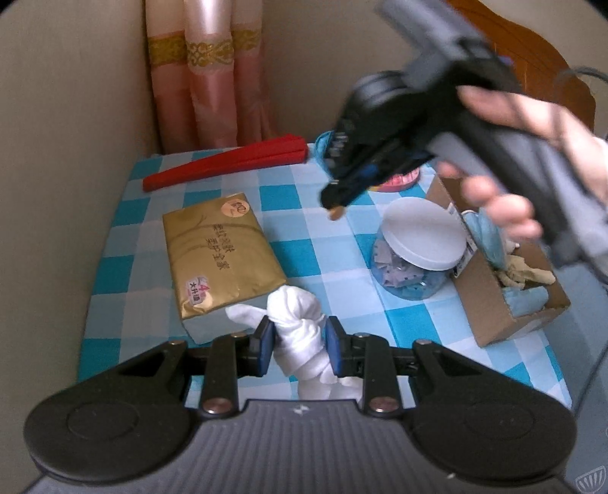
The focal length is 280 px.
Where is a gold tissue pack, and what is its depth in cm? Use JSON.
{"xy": [222, 261], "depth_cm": 23.3}
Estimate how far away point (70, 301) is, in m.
0.215
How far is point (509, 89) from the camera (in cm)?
9.6
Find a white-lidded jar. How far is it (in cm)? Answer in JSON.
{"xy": [418, 244], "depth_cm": 25.6}
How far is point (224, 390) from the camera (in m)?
0.064
